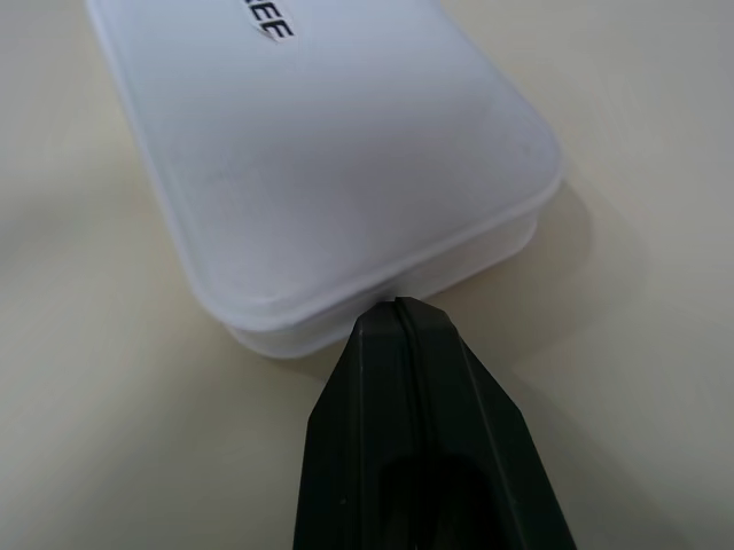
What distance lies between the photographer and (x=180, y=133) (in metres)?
0.10

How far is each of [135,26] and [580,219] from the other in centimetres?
12.5

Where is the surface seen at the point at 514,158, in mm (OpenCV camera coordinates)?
(32, -24, 93)

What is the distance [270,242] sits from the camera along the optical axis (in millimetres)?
84

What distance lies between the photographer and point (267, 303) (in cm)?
7.9

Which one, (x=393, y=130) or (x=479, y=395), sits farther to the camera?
(x=393, y=130)

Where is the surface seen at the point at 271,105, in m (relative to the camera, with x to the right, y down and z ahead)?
(-0.020, -0.037, 0.100)

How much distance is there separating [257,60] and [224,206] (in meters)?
0.04

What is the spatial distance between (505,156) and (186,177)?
66 mm

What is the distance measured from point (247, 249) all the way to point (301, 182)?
0.058 feet

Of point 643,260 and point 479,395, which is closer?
point 479,395

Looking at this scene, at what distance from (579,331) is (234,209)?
8.0cm

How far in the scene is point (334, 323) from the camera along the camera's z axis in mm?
91

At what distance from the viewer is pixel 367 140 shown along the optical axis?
9.6 centimetres

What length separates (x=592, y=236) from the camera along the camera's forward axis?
11.5 cm

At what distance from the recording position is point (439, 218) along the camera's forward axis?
0.284ft

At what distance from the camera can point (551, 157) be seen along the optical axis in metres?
0.09

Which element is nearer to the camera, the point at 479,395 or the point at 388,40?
the point at 479,395

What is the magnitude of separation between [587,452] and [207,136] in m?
0.10

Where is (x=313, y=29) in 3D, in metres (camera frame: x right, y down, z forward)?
(-0.012, -0.061, 0.111)

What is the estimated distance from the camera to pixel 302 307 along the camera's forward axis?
79 mm
